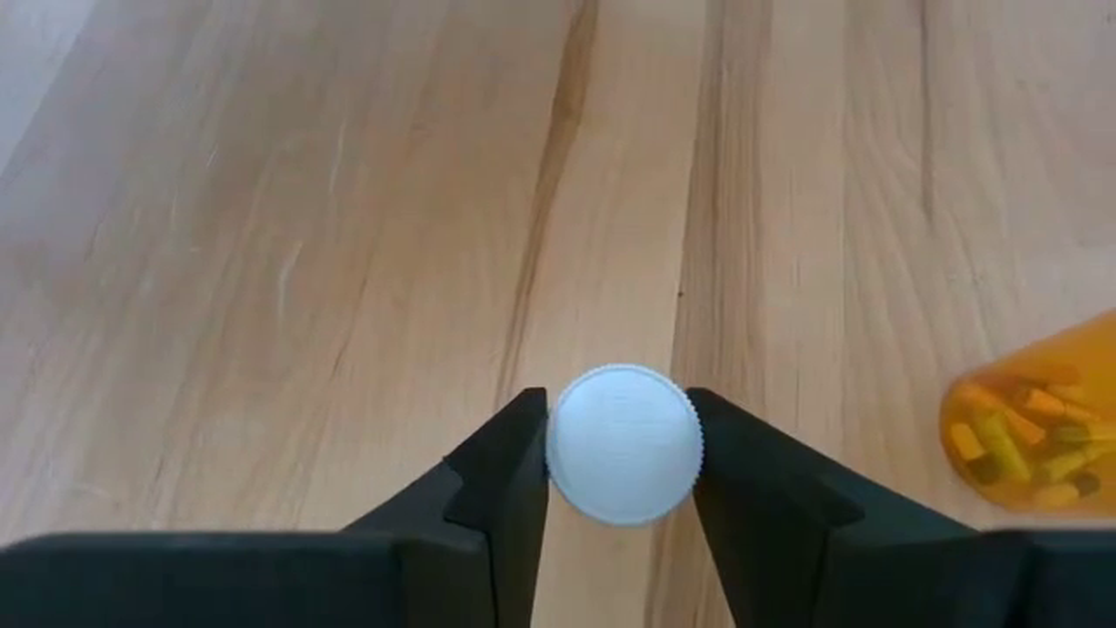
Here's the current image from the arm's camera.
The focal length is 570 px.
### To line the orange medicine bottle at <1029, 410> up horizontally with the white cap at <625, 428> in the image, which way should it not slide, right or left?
right

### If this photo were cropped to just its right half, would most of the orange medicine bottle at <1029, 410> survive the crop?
yes

